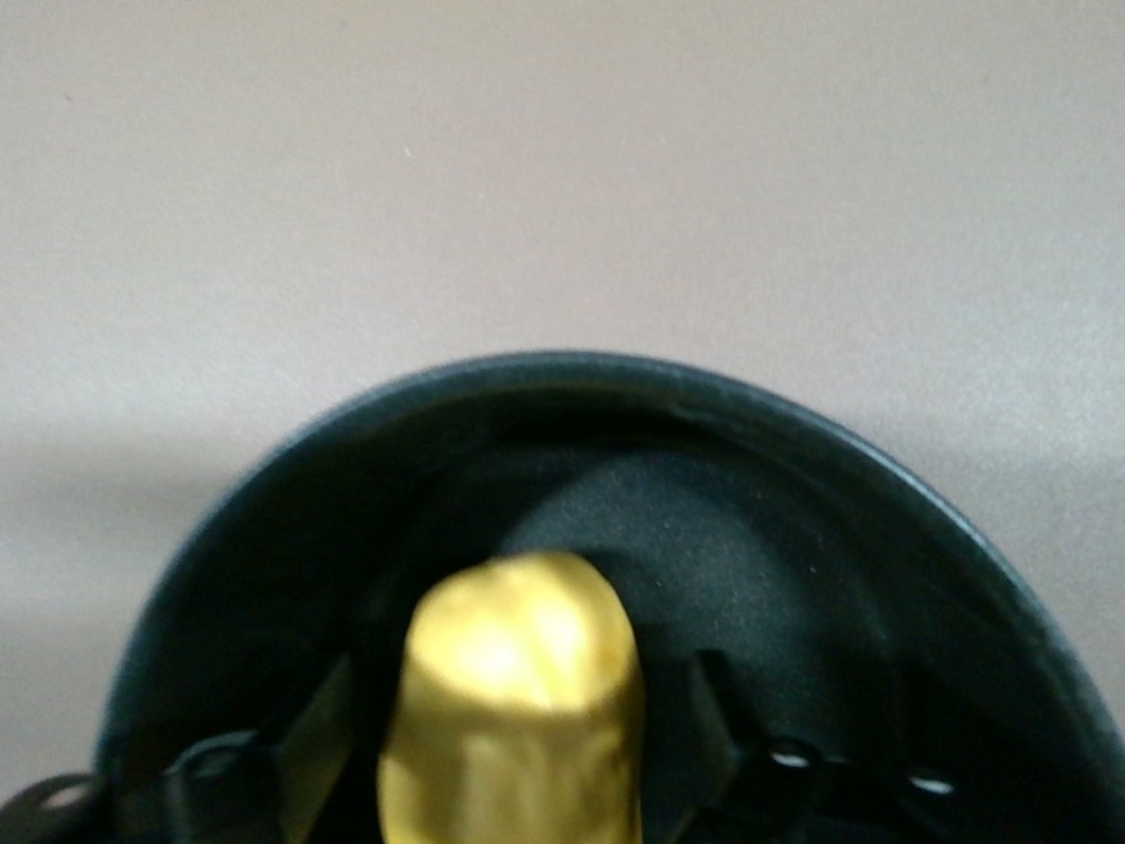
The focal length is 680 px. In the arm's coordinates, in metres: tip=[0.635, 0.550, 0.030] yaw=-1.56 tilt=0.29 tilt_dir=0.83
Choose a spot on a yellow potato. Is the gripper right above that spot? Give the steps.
Yellow potato: at (515, 705)
Where the gripper would land: (521, 672)
Offset right in the picture ≈ 0.003 m
Offset up in the picture ≈ -0.002 m
Picture right, in the arm's axes = (cos(yaw), sin(yaw)) = (cos(-1.56), sin(-1.56)) = (0.011, -1.000)
Picture up, in the arm's axes = (-sin(yaw), cos(yaw)) = (1.000, 0.011)
Move = offset right * picture right + offset up * picture up = 0.003 * (0.011, -1.000) + (-0.002) * (1.000, 0.011) = (-0.002, -0.003) m
New position = tip + move = (0.635, 0.550) + (-0.002, -0.003) = (0.633, 0.547) m
Length of the move = sqrt((-0.002)^2 + (-0.003)^2) = 0.004 m
Lined up (within 0.02 m)? 0.004 < 0.02, so yes
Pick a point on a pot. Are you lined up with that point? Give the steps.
Pot: at (809, 581)
Where the gripper would land: (521, 672)
Offset right in the picture ≈ 0.070 m
Offset up in the picture ≈ 0.019 m
Picture right, in the arm's axes = (cos(yaw), sin(yaw)) = (cos(-1.56), sin(-1.56)) = (0.011, -1.000)
Picture up, in the arm's axes = (-sin(yaw), cos(yaw)) = (1.000, 0.011)
Move = offset right * picture right + offset up * picture up = 0.070 * (0.011, -1.000) + 0.019 * (1.000, 0.011) = (0.020, -0.070) m
New position = tip + move = (0.635, 0.550) + (0.020, -0.070) = (0.655, 0.480) m
Length of the move = sqrt(0.020^2 + (-0.070)^2) = 0.073 m
Lined up (within 0.02 m)? 0.073 >= 0.02, so no
